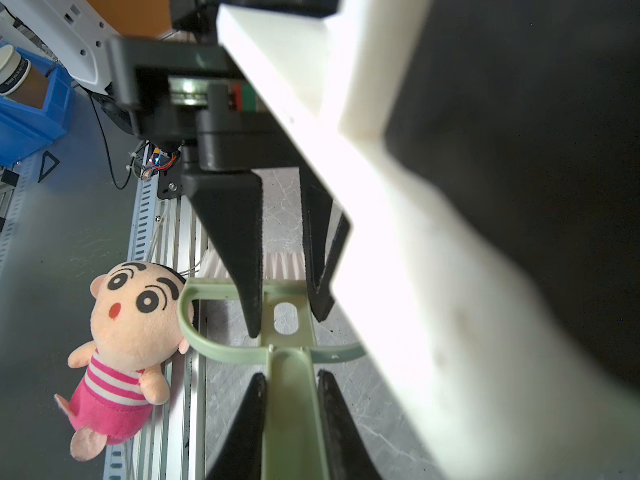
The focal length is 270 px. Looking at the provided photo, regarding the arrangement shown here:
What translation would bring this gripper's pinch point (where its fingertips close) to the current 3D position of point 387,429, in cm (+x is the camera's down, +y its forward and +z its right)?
(11.0, 15.9, 6.9)

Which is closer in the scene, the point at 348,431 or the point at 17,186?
the point at 348,431

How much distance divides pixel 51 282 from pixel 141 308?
320 mm

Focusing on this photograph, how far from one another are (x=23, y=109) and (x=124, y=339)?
21.80 inches

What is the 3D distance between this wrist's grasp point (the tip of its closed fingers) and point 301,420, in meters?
0.024

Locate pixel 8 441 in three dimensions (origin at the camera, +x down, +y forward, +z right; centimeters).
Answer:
(26.9, 34.6, -44.3)

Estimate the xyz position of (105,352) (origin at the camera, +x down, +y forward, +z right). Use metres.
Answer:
(0.107, 0.257, -0.220)

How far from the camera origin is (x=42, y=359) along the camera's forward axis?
1.229 feet

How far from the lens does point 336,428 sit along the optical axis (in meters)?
0.069

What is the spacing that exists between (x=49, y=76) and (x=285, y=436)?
83.8 centimetres

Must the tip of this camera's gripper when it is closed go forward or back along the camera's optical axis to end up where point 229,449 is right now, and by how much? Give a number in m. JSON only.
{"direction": "back", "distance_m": 0.035}

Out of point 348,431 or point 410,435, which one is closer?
point 348,431

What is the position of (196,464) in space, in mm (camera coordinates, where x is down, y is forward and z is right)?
(224, 281, -133)

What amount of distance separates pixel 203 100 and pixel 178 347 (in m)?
0.296

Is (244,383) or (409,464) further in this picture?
(244,383)

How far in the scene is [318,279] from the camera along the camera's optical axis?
0.134 m

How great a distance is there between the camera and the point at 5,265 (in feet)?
1.520

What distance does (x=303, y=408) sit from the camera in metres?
0.077

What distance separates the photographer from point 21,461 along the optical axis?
1.091ft

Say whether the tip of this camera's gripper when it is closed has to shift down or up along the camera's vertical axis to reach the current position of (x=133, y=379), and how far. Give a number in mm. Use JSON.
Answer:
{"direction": "down", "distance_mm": 89}

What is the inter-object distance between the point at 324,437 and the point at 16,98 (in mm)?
804

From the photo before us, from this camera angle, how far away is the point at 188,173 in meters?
0.070

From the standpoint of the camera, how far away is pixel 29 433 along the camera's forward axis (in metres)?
0.343

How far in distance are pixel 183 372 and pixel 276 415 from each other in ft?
1.007

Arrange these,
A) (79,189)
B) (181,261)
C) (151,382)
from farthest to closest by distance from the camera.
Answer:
(79,189) > (181,261) > (151,382)

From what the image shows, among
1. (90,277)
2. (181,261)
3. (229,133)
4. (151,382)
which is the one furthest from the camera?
(90,277)

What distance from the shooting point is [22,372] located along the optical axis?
1.234 feet
